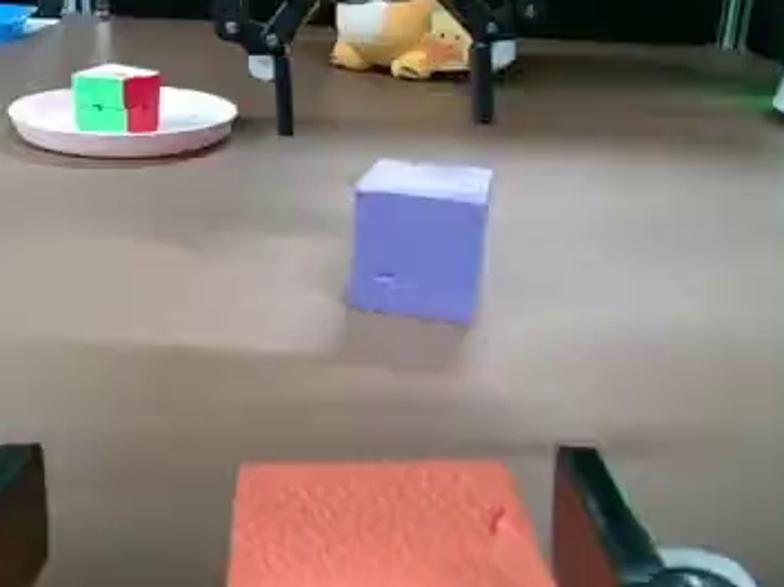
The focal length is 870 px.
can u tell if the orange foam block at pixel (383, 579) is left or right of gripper Right.
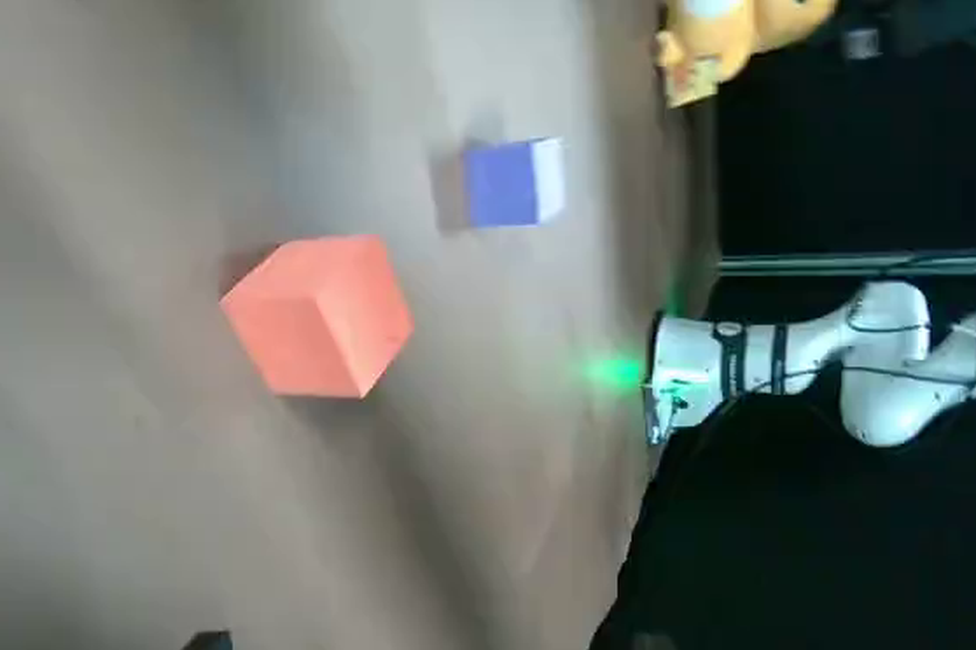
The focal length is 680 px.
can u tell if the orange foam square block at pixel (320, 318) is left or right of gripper Left.
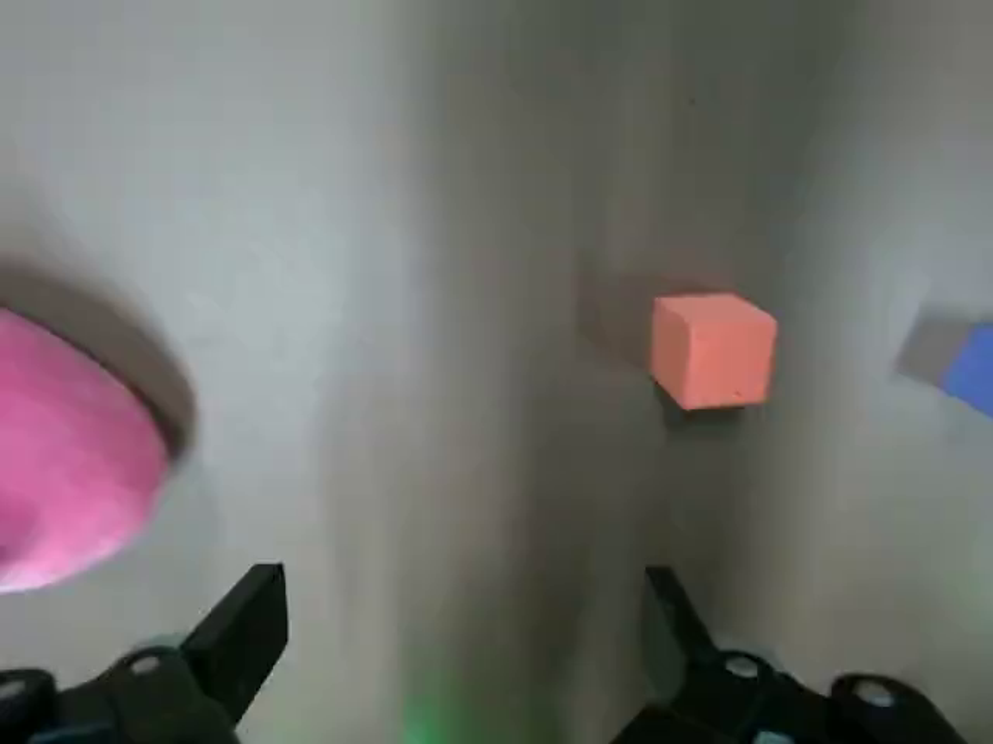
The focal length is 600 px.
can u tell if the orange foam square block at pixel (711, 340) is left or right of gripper Right.
